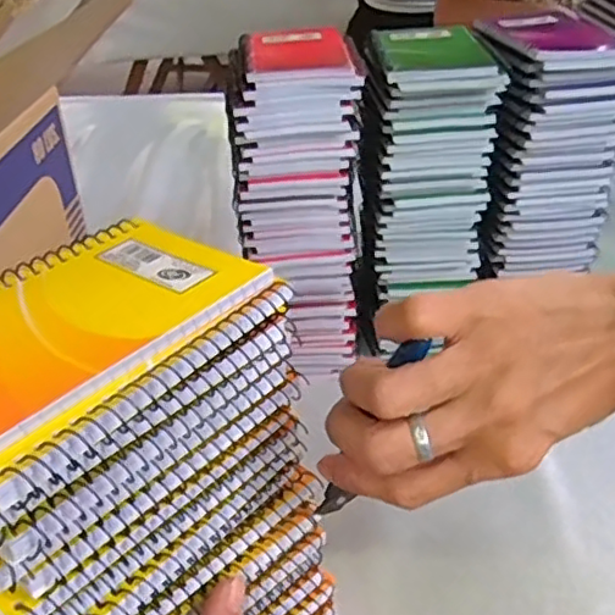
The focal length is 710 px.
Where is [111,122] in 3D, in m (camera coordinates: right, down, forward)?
(-0.405, -0.382, 1.477)

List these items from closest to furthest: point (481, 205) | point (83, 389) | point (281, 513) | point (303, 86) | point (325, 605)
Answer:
point (83, 389) → point (281, 513) → point (325, 605) → point (303, 86) → point (481, 205)

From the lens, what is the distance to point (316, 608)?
0.347m

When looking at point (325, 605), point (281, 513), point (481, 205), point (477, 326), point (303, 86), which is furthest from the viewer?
point (481, 205)

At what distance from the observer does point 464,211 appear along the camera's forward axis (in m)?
0.599

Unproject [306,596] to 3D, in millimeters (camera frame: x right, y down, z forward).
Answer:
(0, 140, 345)

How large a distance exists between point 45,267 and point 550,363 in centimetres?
20.0

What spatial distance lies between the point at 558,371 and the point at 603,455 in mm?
351

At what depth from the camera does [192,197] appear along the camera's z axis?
3.411 ft

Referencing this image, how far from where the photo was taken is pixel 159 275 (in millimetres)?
277

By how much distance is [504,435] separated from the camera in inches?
10.18

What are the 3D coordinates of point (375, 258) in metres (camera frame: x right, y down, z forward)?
(0.060, -0.044, 0.628)

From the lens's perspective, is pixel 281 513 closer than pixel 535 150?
Yes

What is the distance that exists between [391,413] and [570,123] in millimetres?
404

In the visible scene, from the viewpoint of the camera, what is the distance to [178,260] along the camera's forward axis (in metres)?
0.286

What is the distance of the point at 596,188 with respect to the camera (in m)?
0.608

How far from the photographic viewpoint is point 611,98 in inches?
22.23

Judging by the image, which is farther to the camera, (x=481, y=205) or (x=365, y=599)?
(x=481, y=205)

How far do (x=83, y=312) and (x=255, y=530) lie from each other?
119mm

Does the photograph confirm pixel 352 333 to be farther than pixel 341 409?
Yes

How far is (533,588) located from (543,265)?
29.3 centimetres

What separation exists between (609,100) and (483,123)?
0.105 m

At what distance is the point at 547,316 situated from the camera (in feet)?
0.889
